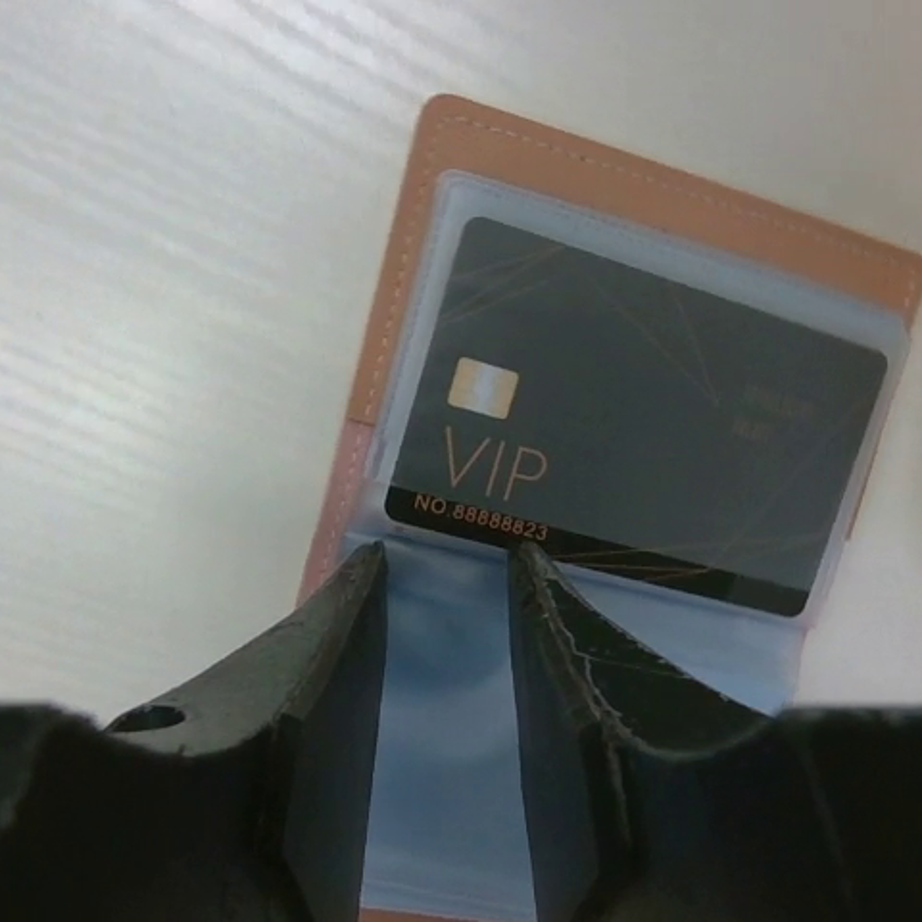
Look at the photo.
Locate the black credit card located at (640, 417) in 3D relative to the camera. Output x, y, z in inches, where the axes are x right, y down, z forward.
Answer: 1.3, -0.3, 5.9
